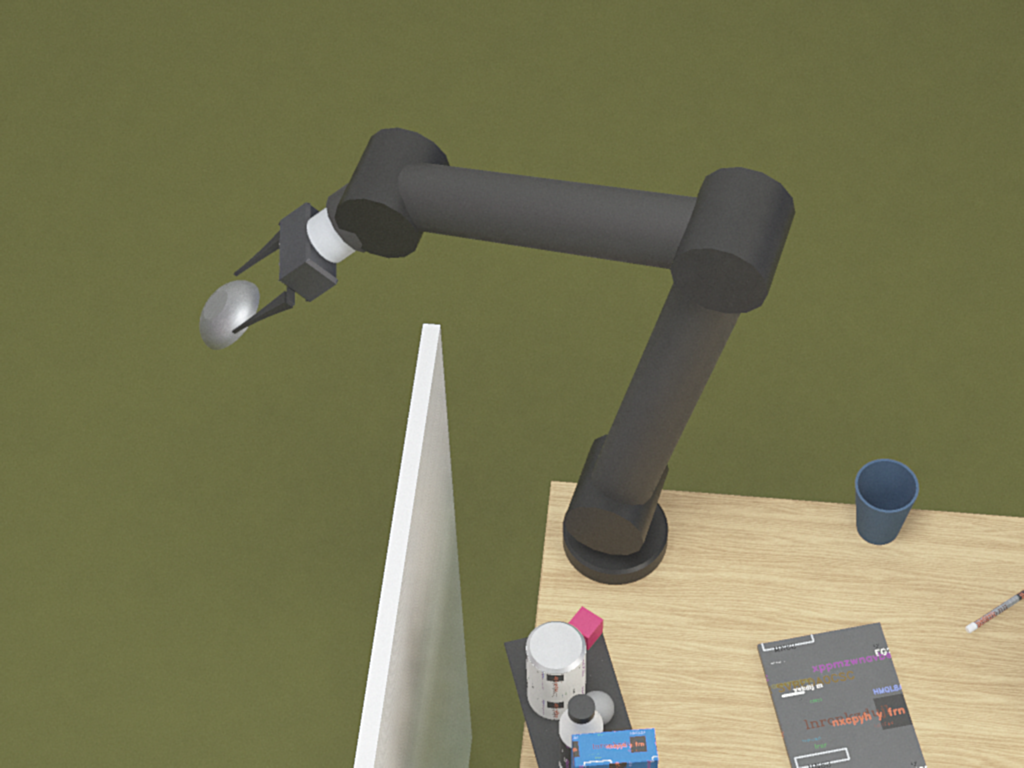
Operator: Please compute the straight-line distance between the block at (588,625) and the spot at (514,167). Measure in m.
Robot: 1.85 metres
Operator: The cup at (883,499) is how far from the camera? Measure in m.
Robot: 2.88 metres
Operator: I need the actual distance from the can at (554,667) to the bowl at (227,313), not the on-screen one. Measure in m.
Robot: 0.60 metres
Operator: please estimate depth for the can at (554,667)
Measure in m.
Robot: 2.46 metres
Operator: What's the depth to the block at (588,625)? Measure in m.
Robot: 2.59 metres
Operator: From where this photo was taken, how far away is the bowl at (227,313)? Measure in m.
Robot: 2.70 metres
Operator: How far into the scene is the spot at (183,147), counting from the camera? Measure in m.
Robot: 4.35 metres
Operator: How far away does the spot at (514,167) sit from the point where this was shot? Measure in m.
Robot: 4.30 metres
